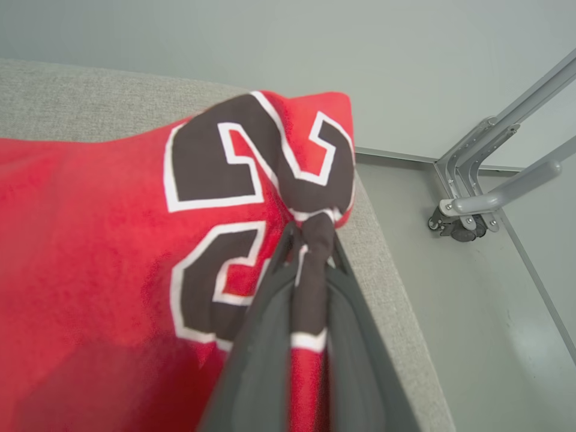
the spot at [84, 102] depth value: 18 cm.
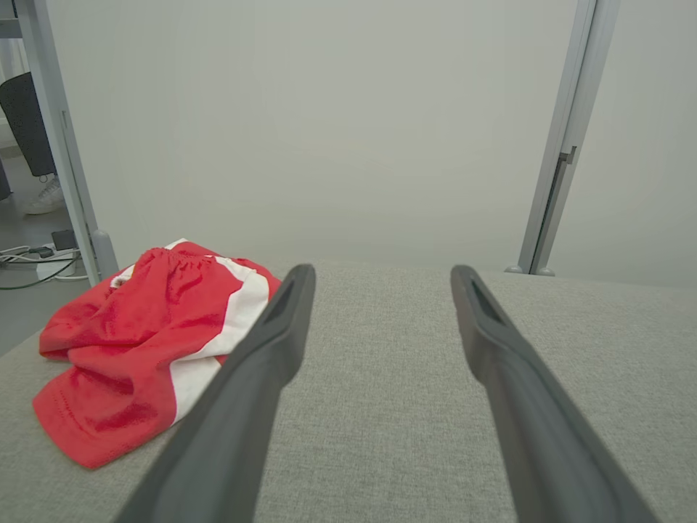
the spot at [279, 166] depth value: 74 cm.
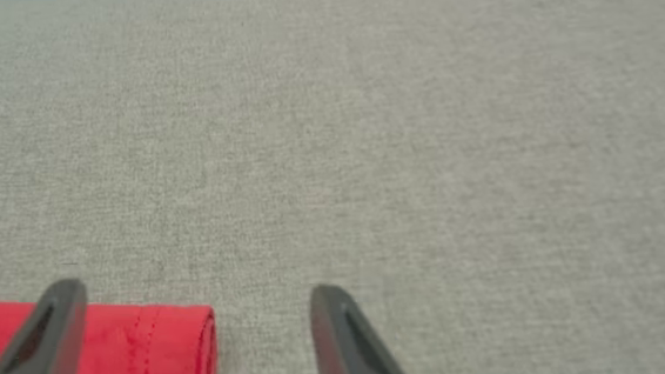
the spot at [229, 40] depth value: 27 cm.
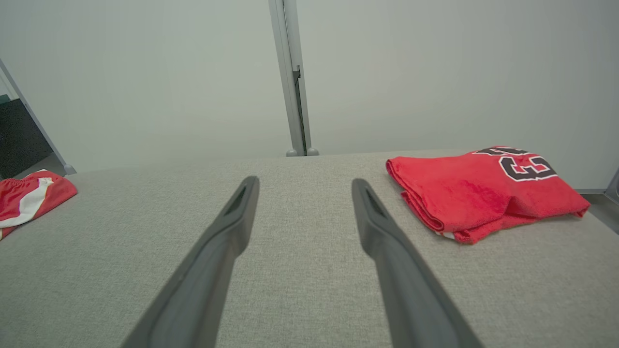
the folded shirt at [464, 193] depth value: 28 cm.
